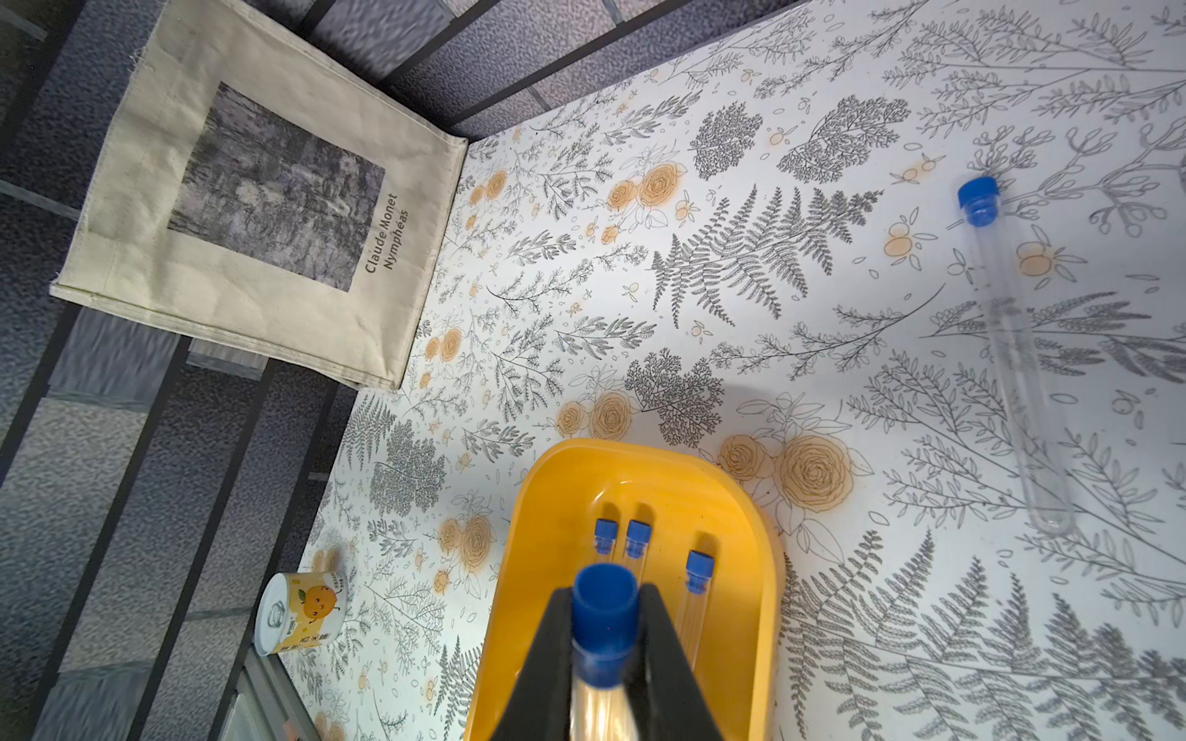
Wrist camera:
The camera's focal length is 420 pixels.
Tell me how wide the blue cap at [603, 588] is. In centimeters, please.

1.3cm

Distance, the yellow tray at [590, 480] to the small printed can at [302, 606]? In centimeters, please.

38.5cm

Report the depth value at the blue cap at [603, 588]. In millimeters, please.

87mm

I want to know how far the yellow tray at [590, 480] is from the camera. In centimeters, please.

29.1cm

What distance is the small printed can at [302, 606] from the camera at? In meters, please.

0.445m

